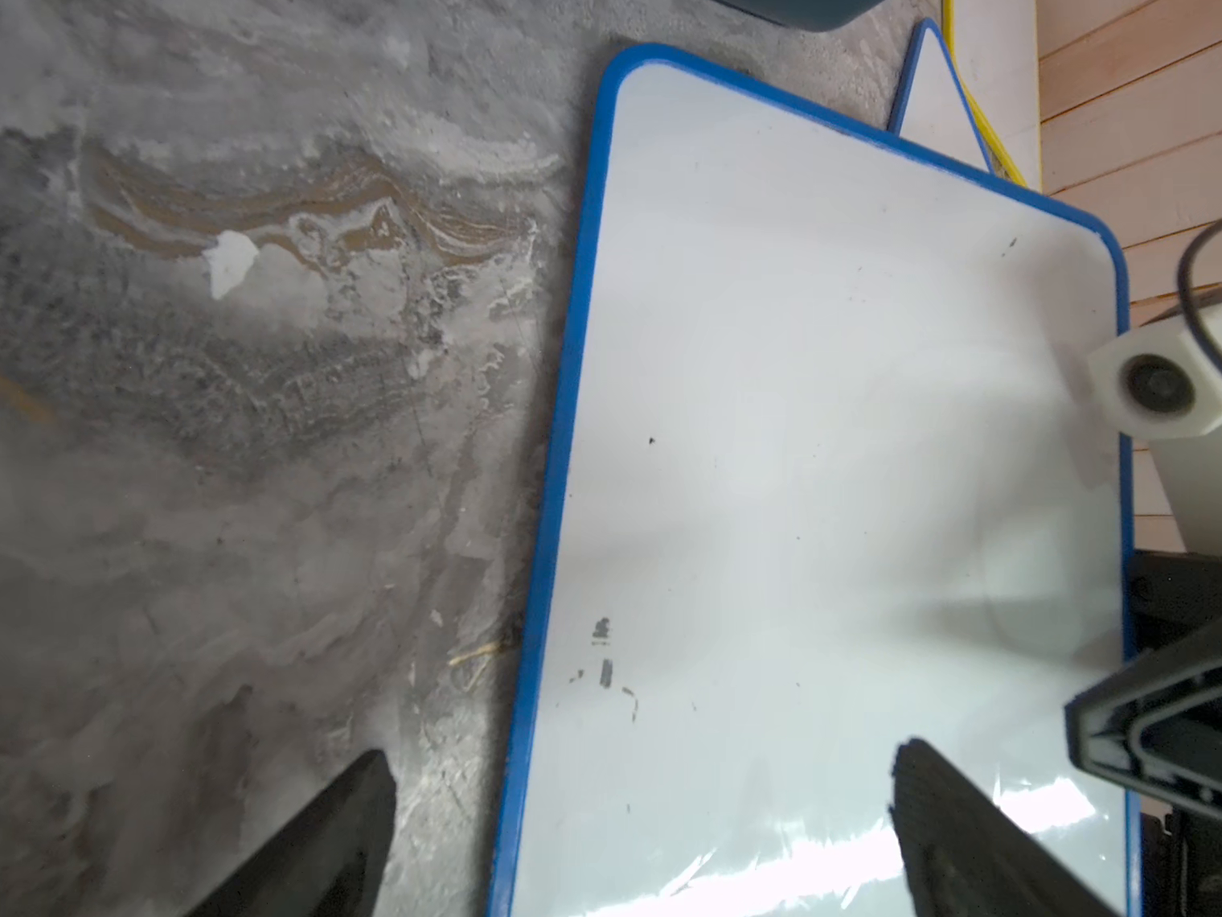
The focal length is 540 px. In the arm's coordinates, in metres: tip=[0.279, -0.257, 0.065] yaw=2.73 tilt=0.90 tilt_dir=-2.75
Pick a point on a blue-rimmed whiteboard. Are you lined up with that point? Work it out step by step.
Blue-rimmed whiteboard: pixel (832, 543)
Spot straight below the gripper: (516, 703)
Offset right in the picture ≈ 0.088 m
Offset up in the picture ≈ 0.035 m
Picture right, in the arm's axes = (cos(yaw), sin(yaw)) = (cos(2.73), sin(2.73)) = (-0.916, 0.400)
Picture up, in the arm's axes = (-sin(yaw), cos(yaw)) = (-0.400, -0.916)
Move = offset right × picture right + offset up × picture up = 0.088 × (-0.916, 0.400) + 0.035 × (-0.400, -0.916) = (-0.095, 0.003) m
New position = tip + move = (0.279, -0.257) + (-0.095, 0.003) = (0.184, -0.254) m
Distance to move = √((-0.095)² + 0.003²) = 0.095 m
Lined up (within 0.02 m)? 0.095 ≥ 0.02, so no
